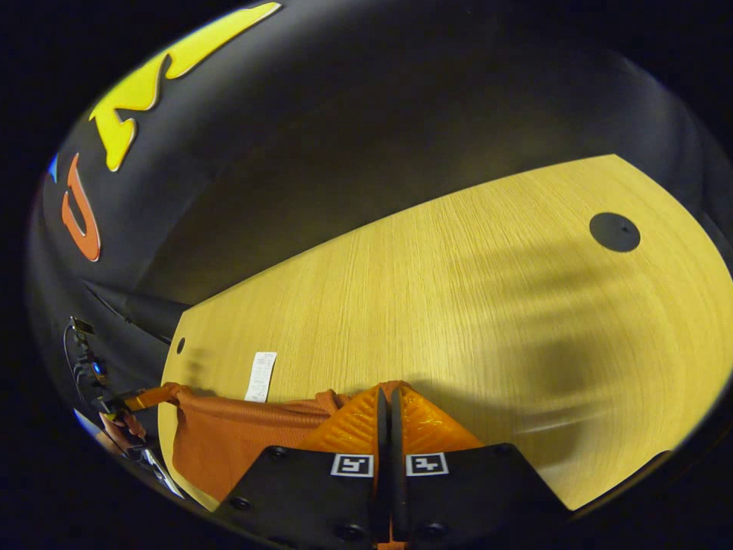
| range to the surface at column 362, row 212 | 321 mm |
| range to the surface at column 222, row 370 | 319 mm |
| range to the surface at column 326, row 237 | 361 mm |
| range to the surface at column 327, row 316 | 267 mm |
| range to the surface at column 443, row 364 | 165 mm |
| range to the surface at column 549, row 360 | 122 mm |
